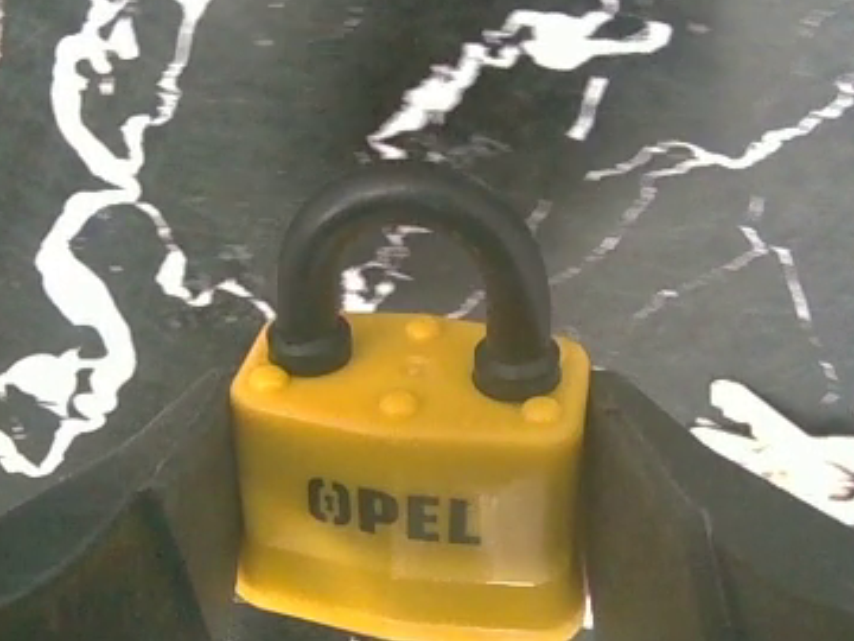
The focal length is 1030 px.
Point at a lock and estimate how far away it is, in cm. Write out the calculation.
Position in the image: (404, 411)
Opposite edges: (231, 399), (584, 410)
Size in the image = √((584 − 231)² + (410 − 399)²) = 353 px
Real size ≈ 4.4 cm
Depth = focal length × real size / size in the image = 1030 × 4.4 / 353 = 12.8 cm
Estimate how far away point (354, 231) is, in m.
0.12
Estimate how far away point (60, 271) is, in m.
0.19
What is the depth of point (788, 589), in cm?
7.0
